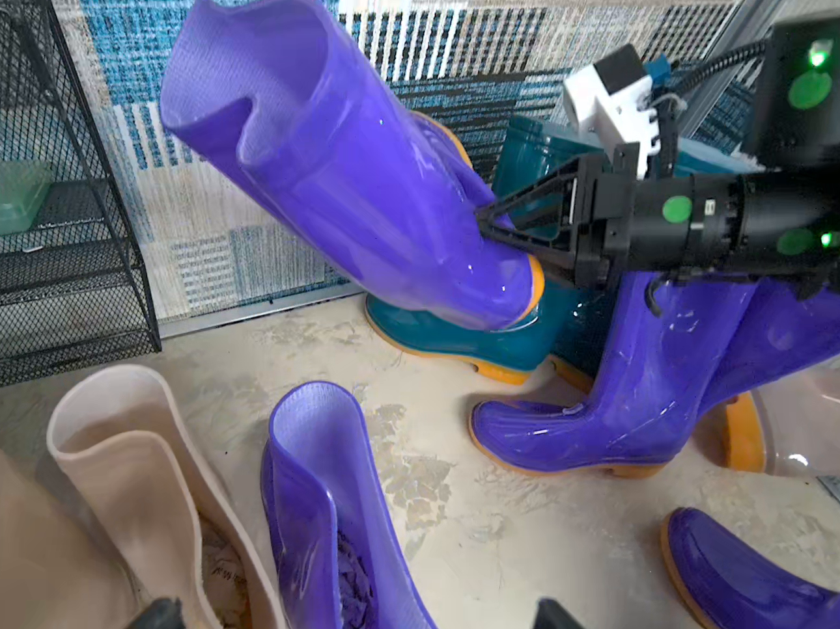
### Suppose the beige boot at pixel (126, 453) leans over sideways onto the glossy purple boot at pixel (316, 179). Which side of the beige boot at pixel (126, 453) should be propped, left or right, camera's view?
Right.

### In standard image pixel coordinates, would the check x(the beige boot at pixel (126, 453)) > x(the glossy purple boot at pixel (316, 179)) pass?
No.

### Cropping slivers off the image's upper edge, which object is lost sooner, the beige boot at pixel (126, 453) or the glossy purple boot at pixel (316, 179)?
The glossy purple boot.

